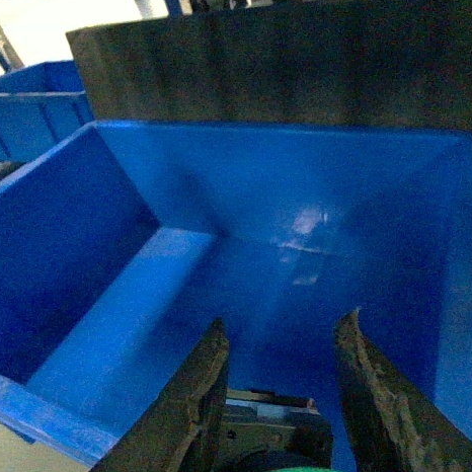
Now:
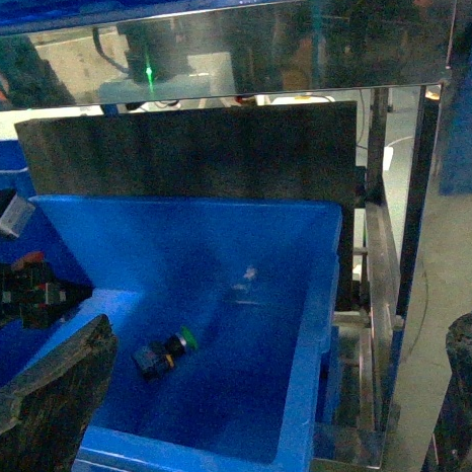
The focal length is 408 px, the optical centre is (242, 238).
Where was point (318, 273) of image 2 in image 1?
[458, 235]
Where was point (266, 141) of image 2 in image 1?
[382, 44]
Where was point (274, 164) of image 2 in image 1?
[390, 78]
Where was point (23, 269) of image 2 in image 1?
moved
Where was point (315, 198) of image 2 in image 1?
[443, 125]
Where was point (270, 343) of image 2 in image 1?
[364, 306]
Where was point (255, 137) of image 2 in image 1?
[367, 38]
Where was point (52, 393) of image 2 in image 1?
on the gripper
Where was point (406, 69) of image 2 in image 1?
out of view
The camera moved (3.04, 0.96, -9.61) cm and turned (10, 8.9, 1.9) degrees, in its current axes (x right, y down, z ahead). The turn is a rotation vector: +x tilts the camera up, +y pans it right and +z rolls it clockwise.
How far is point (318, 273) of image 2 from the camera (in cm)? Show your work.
In image 1: (458, 235)
Lens distortion: small
Without the rotation = (458, 235) rotated by (-10, -8.9, -1.9) degrees = (385, 299)
Disparity in x = 385 − 318 = 67 px
Pixels from centre = 385 − 242 = 143 px
Depth = (focal length × move right − pixels from centre × move ahead) / disparity = (408 × 3.04 − 143 × (-9.61)) / 67 = (1240.32 − (-1374.23)) / 67 = 2614.55 / 67 = 39.0 cm
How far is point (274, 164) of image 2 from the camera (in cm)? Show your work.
In image 1: (390, 78)
Lens distortion: small
Without the rotation = (390, 78) rotated by (-10, -8.9, -1.9) degrees = (312, 157)
Disparity in x = 312 − 274 = 38 px
Pixels from centre = 312 − 242 = 70 px
Depth = (focal length × move right − pixels from centre × move ahead) / disparity = (408 × 3.04 − 70 × (-9.61)) / 38 = (1240.32 − (-672.7)) / 38 = 1913.02 / 38 = 50.3 cm
